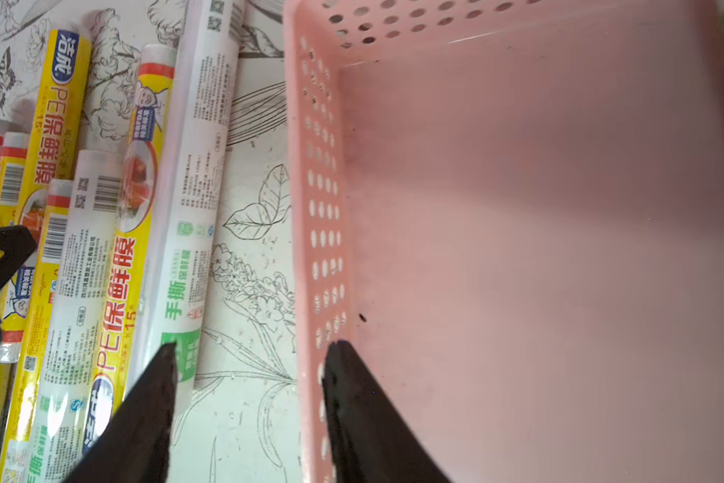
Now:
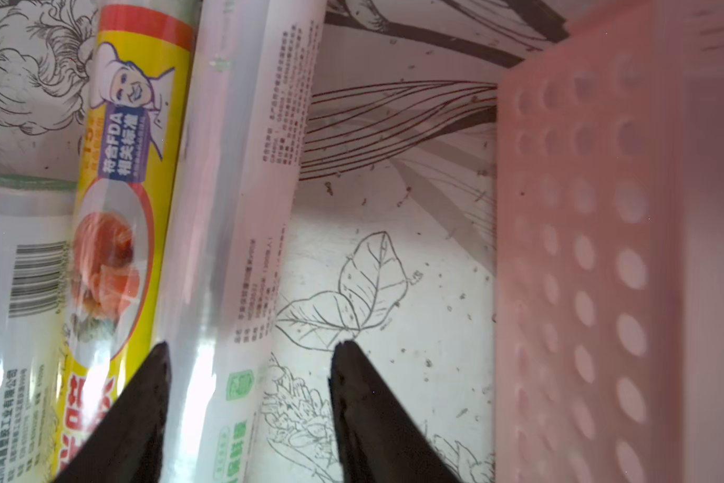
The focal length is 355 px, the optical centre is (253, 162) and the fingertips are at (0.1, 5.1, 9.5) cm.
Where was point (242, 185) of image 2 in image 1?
[184, 131]
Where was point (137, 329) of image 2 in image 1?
[148, 214]
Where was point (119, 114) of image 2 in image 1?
[141, 110]
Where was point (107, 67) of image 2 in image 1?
[138, 90]
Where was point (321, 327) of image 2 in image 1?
[250, 225]
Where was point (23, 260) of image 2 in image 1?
[101, 183]
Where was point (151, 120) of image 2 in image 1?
[155, 112]
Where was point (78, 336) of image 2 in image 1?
[120, 216]
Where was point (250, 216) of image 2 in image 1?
[187, 144]
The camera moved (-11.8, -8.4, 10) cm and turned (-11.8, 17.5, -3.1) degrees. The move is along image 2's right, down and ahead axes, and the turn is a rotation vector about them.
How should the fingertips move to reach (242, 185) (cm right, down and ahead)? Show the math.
In image 1: (184, 131)
Lens distortion: small
With the camera's turn undone = (184, 131) rotated by (11.8, -17.5, 3.1) degrees = (58, 38)
Disparity in x = 58 - 242 = -184 px
Pixels from centre = 58 - 253 = -195 px
Depth = (focal length * move right - pixels from centre * move ahead) / disparity = (355 * (-11.8) - (-195) * 10) / (-184) = (-4189 - (-1950)) / (-184) = -2239 / (-184) = 12.2 cm
Right of the camera = (x - centre x) * depth / focal length = (242 - 253) * 12.2 / 355 = -0.4 cm
Down from the camera = (y - centre y) * depth / focal length = (185 - 162) * 12.2 / 355 = 0.8 cm
From the fingertips = (right, down, depth) - fingertips = (-0.4, 0.8, 12.2) - (0.1, 5.1, 9.5) = (-0.5, -4.3, 2.7) cm
Between the fingers? no
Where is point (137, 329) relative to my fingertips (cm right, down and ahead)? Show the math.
In image 1: (148, 214)
Lens distortion: small
With the camera's turn undone = (148, 214) rotated by (11.8, -17.5, 3.1) degrees = (14, 132)
Disparity in y = 132 - 329 = -197 px
Pixels from centre = 132 - 162 = -30 px
Depth = (focal length * move down - pixels from centre * move ahead) / disparity = (355 * (-8.4) - (-30) * 10) / (-197) = (-2982 - (-300)) / (-197) = -2682 / (-197) = 13.6 cm
Right of the camera ≈ -4.5 cm
Down from the camera ≈ 6.0 cm
From the fingertips = (right, down, depth) - fingertips = (-4.5, 6.0, 13.6) - (0.1, 5.1, 9.5) = (-4.6, 0.9, 4.1) cm
Between the fingers? no
